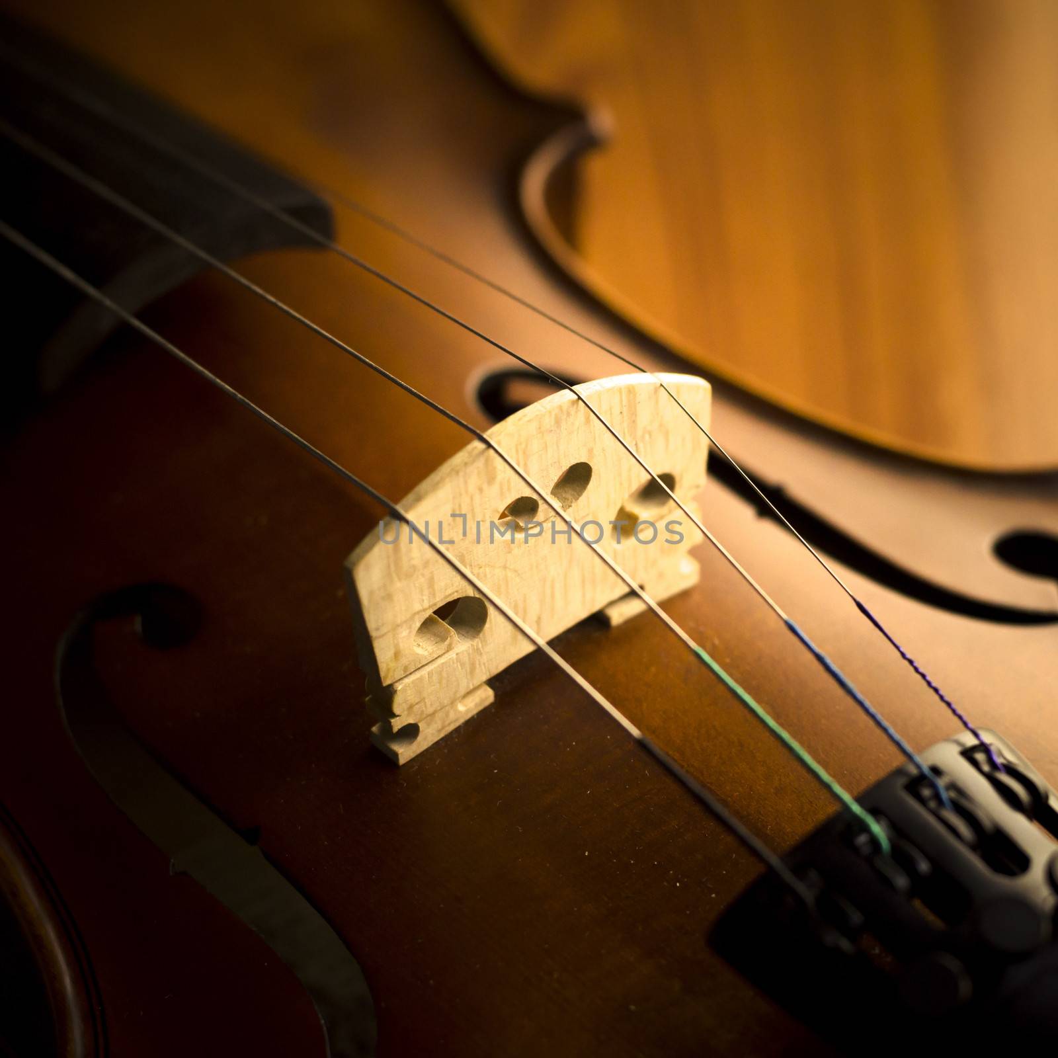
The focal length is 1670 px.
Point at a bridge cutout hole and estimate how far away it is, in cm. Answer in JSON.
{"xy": [451, 624], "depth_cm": 17.8}
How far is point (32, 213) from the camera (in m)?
0.239
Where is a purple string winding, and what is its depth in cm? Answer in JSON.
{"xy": [931, 685], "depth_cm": 16.2}
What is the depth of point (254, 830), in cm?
17.3
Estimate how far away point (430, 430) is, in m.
0.219
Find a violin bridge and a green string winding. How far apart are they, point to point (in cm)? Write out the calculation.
Violin bridge: at (524, 548), depth ~ 17.4 cm
Green string winding: at (800, 752), depth ~ 15.0 cm
Gap across the image ~ 3.1 cm
Depth gap = 17.4 - 15.0 = 2.4 cm
Distance = sqrt(gap across the image**2 + depth gap**2) = sqrt(3.1**2 + 2.4**2) = 3.9 cm
